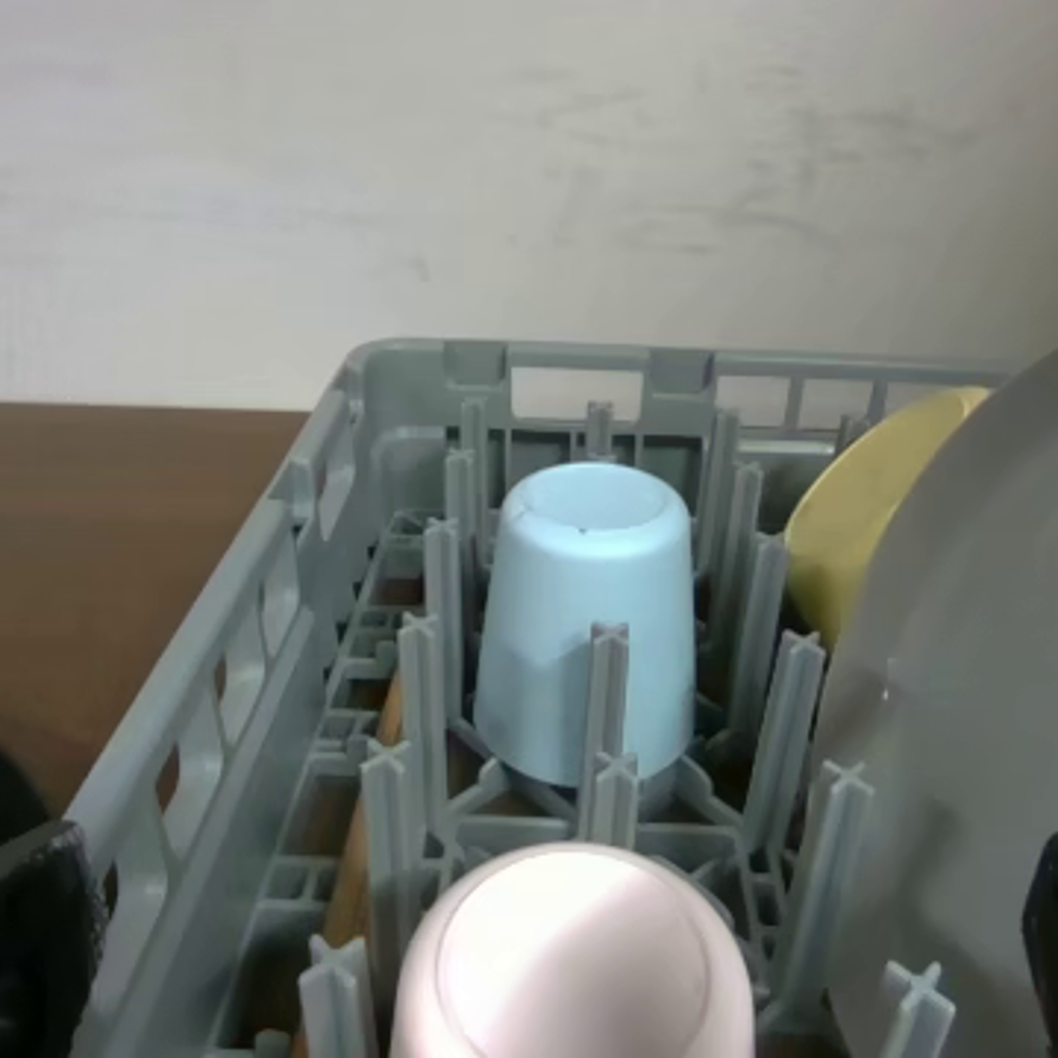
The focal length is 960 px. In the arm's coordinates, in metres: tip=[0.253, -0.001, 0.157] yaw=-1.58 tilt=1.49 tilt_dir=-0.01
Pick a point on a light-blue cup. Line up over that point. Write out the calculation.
Light-blue cup: pixel (595, 562)
Spot straight below the gripper: below the picture
Error right in the picture ≈ 0.014 m
Error up in the picture ≈ 0.171 m
Picture right, in the arm's axes = (cos(yaw), sin(yaw)) = (cos(-1.58), sin(-1.58)) = (-0.009, -1.000)
Picture up, in the arm's axes = (-sin(yaw), cos(yaw)) = (1.000, -0.009)
Move = error right × picture right + error up × picture up = 0.014 × (-0.009, -1.000) + 0.171 × (1.000, -0.009) = (0.171, -0.016) m
New position = tip + move = (0.253, -0.001) + (0.171, -0.016) = (0.424, -0.017) m
Distance to move = √(0.171² + (-0.016)²) = 0.172 m
Lined up to begin with (within 0.02 m)? 0.172 ≥ 0.02, so no
